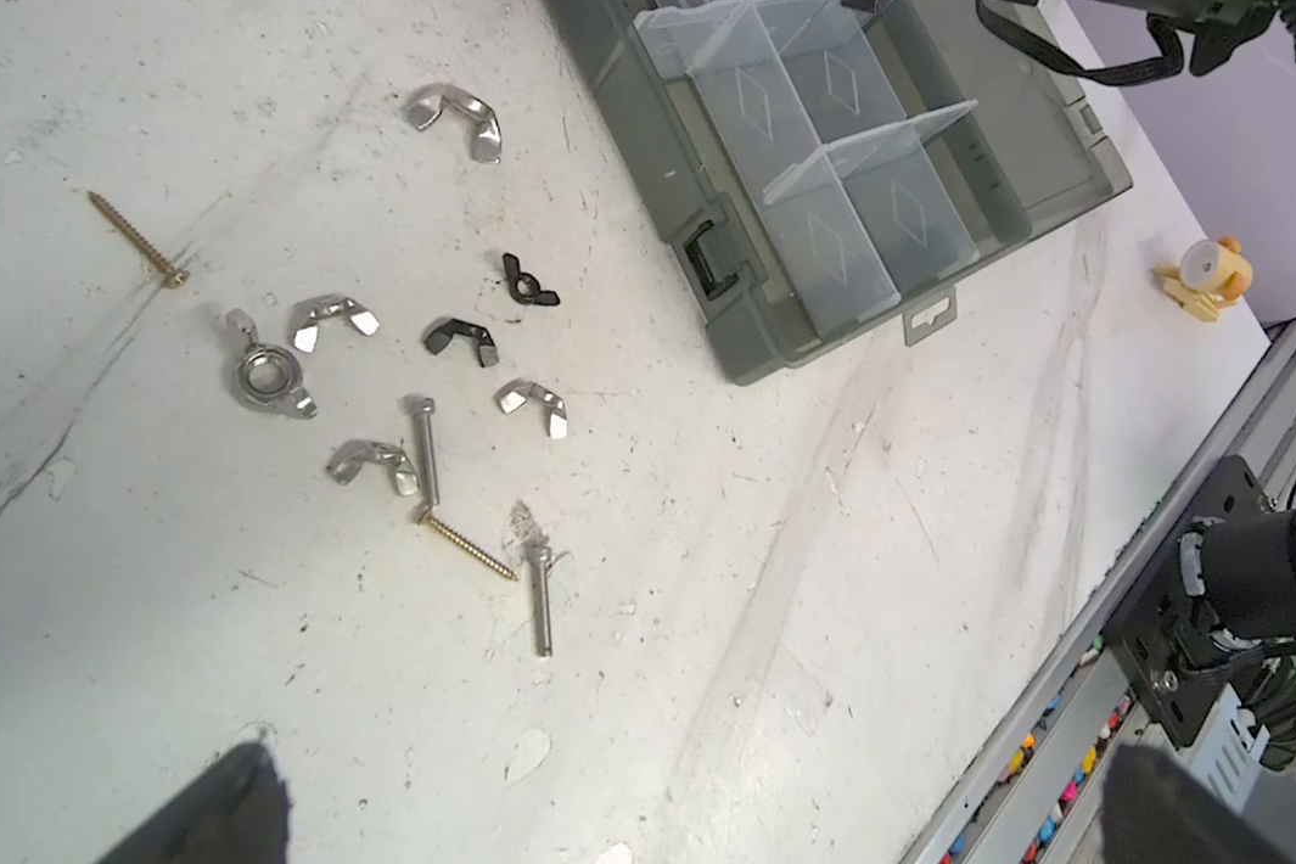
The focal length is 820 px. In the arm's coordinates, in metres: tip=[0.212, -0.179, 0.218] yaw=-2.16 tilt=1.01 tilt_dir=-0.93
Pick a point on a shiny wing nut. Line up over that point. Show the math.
Shiny wing nut: pixel (519, 391)
Going straight down, the gripper lands at: (383, 777)
Error right in the image: about 0.028 m
Error up in the image: about 0.121 m
Image right, in the arm's axes = (cos(yaw), sin(yaw)) = (cos(-2.16), sin(-2.16)) = (-0.556, -0.831)
Image up, in the arm's axes = (-sin(yaw), cos(yaw)) = (0.831, -0.556)
Move = error right * image right + error up * image up = 0.028 * (-0.556, -0.831) + 0.121 * (0.831, -0.556) = (0.085, -0.091) m
Goal = tip + move = (0.212, -0.179) + (0.085, -0.091) = (0.297, -0.270) m
Distance to move = sqrt(0.085^2 + (-0.091)^2) = 0.125 m
Lined up already (within 0.02 m)? 0.125 >= 0.02, so no
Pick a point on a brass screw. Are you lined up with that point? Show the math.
Brass screw: pixel (178, 274)
Going straight down, the gripper lands at: (383, 777)
Error right in the image: about -0.088 m
Error up in the image: about 0.139 m
Image right, in the arm's axes = (cos(yaw), sin(yaw)) = (cos(-2.16), sin(-2.16)) = (-0.556, -0.831)
Image up, in the arm's axes = (-sin(yaw), cos(yaw)) = (0.831, -0.556)
Move = error right * image right + error up * image up = -0.088 * (-0.556, -0.831) + 0.139 * (0.831, -0.556) = (0.164, -0.004) m
Goal = tip + move = (0.212, -0.179) + (0.164, -0.004) = (0.376, -0.183) m
Distance to move = sqrt(0.164^2 + (-0.004)^2) = 0.164 m
Lined up (within 0.02 m)? 0.164 >= 0.02, so no
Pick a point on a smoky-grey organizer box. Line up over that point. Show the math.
Smoky-grey organizer box: pixel (851, 152)
Going straight down, the gripper lands at: (383, 777)
Error right in the image: about 0.162 m
Error up in the image: about 0.243 m
Image right, in the arm's axes = (cos(yaw), sin(yaw)) = (cos(-2.16), sin(-2.16)) = (-0.556, -0.831)
Image up, in the arm's axes = (-sin(yaw), cos(yaw)) = (0.831, -0.556)
Move = error right * image right + error up * image up = 0.162 * (-0.556, -0.831) + 0.243 * (0.831, -0.556) = (0.112, -0.270) m
Goal = tip + move = (0.212, -0.179) + (0.112, -0.270) = (0.324, -0.449) m
Distance to move = sqrt(0.112^2 + (-0.270)^2) = 0.292 m
Lined up already (within 0.02 m)? 0.292 >= 0.02, so no
